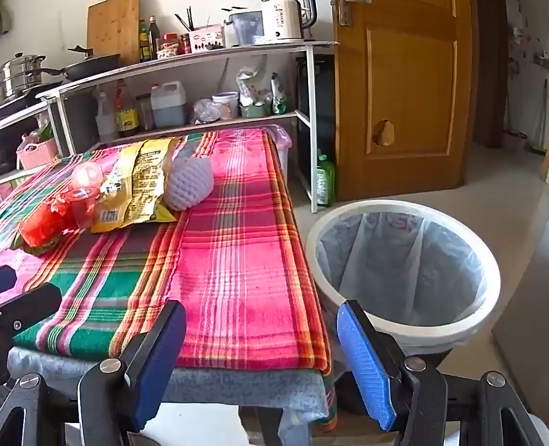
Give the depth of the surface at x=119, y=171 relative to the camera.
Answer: 0.308 m
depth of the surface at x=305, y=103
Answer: 1.304 m
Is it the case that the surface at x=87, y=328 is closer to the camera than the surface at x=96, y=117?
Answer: Yes
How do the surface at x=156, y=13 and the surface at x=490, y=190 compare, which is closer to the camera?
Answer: The surface at x=156, y=13
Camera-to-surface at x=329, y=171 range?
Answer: 1.264 m
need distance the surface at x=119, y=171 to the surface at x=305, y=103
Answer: 1.162 m
